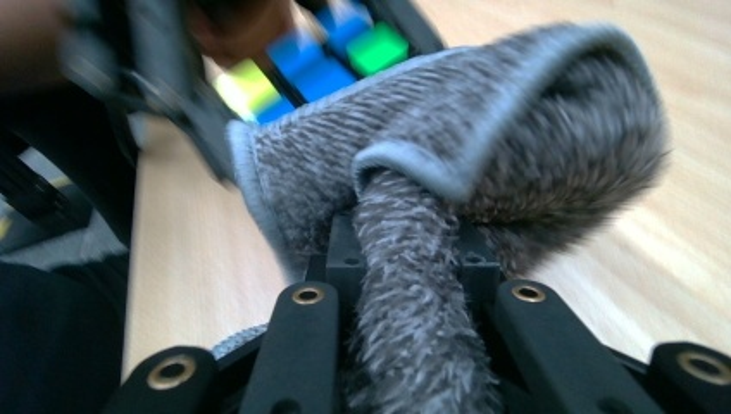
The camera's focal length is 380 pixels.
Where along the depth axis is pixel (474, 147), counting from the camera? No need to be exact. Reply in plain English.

Roughly 80 millimeters.

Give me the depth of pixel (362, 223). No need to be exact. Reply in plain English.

It's about 85 millimeters away.

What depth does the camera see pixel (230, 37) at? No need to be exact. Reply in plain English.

It's about 163 millimeters away.

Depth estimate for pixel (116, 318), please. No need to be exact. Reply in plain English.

That's 254 millimeters.

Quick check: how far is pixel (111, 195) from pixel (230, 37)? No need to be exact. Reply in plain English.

The distance is about 328 millimeters.

